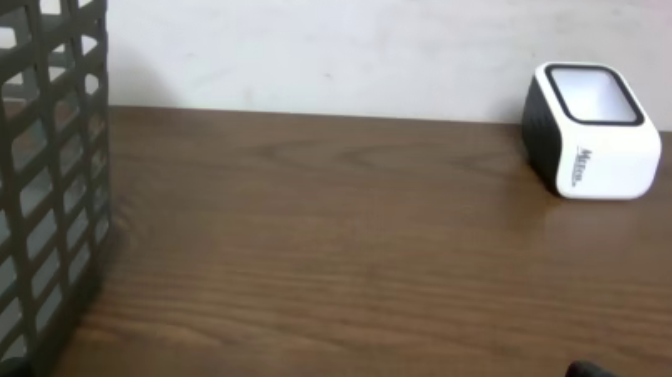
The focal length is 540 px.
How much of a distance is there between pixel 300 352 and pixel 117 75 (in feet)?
1.356

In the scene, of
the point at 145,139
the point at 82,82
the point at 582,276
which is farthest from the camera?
the point at 145,139

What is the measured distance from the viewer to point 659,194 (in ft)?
1.680

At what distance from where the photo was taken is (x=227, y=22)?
0.563m

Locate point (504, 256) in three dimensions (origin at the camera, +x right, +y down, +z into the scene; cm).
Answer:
(12.5, 5.1, 41.4)

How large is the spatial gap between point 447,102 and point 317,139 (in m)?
0.159

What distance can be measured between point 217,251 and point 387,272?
0.408 feet

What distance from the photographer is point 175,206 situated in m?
0.439

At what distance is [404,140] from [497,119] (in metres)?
0.129

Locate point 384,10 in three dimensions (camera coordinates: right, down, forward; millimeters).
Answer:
(48, -182, 564)

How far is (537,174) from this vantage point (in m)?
0.530

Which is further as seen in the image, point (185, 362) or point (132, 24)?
point (132, 24)

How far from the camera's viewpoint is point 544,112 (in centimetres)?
50.7

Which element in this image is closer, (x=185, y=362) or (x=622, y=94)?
(x=185, y=362)

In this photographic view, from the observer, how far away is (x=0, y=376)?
85 millimetres

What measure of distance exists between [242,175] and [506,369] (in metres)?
0.276

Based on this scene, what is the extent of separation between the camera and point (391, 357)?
320 mm

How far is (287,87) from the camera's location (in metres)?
0.601

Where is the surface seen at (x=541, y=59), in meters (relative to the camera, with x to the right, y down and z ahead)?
(0.217, -0.138, 0.597)

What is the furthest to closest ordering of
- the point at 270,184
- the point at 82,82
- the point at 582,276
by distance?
the point at 270,184 → the point at 582,276 → the point at 82,82

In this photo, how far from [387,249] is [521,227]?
0.118m

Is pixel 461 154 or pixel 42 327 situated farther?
pixel 461 154

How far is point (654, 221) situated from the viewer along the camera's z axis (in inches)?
18.66
